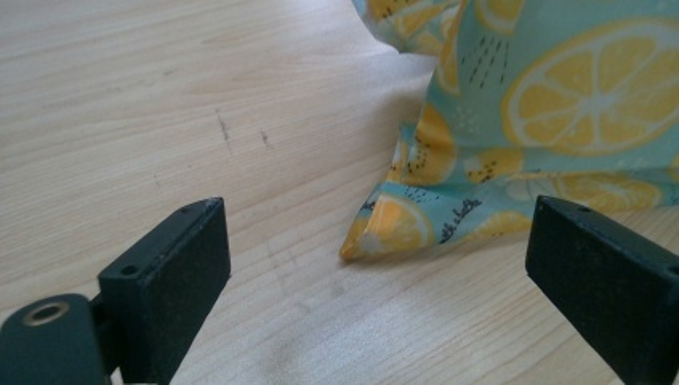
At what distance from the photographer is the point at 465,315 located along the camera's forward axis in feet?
0.48

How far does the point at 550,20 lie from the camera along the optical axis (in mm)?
124

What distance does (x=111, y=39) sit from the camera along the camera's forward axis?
270 millimetres

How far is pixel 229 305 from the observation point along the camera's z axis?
150 millimetres

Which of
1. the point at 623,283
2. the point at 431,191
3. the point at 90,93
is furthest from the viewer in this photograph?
the point at 90,93

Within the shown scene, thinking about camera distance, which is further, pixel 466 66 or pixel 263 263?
pixel 263 263

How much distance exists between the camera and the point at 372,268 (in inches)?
6.25

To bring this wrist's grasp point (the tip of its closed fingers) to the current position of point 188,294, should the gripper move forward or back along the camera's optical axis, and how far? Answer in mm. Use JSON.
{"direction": "back", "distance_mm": 39}

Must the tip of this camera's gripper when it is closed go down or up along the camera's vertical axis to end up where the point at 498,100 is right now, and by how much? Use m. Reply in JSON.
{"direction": "up", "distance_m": 0.046}

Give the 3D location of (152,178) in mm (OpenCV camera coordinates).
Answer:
(-102, -8, 190)

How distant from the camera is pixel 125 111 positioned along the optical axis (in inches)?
8.74

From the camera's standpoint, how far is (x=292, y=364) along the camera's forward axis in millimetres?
136

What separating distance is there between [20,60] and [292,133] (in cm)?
22.1

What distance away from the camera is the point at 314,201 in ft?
0.59

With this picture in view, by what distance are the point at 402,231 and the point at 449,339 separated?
4.7 centimetres

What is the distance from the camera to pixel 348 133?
208mm

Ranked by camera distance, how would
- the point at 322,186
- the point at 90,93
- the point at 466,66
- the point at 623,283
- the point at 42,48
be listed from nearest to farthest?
the point at 623,283 < the point at 466,66 < the point at 322,186 < the point at 90,93 < the point at 42,48

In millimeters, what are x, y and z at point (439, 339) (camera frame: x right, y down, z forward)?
(41, 60, 141)

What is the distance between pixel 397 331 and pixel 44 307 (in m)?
0.12

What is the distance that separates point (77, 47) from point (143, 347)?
0.975 ft

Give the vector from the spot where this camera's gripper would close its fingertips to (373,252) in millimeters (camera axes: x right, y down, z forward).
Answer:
(5, 18, 36)

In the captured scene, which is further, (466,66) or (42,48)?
(42,48)

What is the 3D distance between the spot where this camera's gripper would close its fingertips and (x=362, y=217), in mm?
41

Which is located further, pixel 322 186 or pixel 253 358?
pixel 322 186

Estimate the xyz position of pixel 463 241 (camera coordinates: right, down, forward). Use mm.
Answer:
(57, 22, 159)

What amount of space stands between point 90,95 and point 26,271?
0.13m

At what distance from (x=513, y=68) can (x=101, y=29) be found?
308 mm
